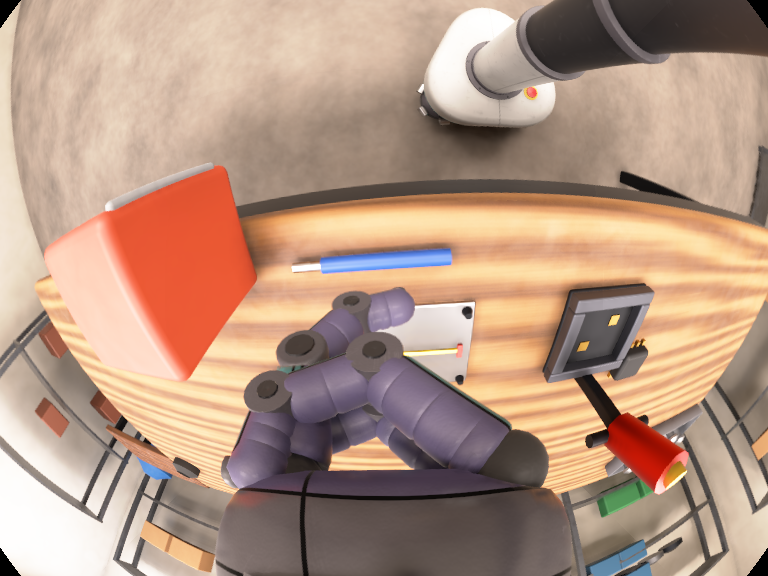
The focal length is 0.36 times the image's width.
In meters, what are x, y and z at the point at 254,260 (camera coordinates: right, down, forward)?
(-0.135, -0.029, 0.270)

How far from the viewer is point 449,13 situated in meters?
0.65

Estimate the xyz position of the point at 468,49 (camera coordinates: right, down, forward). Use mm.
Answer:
(235, -662, 551)

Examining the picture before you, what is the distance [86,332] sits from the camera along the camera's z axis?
0.14 m

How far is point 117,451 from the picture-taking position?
6.116 ft

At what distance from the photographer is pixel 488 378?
352 mm

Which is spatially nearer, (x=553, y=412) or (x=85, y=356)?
(x=553, y=412)

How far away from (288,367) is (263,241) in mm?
230

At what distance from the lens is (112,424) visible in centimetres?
193.2

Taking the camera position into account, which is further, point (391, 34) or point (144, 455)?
point (144, 455)

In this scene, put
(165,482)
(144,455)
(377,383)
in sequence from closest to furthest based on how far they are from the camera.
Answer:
(377,383) → (144,455) → (165,482)

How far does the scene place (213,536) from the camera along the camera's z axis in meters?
1.66

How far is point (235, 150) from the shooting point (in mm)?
955

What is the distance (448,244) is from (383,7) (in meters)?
1.05

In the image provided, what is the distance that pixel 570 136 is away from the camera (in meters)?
0.85

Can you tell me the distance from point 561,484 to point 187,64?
7.484ft

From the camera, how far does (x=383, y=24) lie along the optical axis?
68.9 centimetres

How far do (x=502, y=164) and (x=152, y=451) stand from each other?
2.53 metres

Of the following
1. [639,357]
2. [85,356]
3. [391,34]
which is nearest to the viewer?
[639,357]

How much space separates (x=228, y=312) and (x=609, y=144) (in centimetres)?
145.1

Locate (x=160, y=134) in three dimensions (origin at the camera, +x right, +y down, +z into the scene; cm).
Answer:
(-106.0, -72.8, 88.0)

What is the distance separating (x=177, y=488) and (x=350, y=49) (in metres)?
4.22

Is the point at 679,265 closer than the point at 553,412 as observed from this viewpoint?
Yes
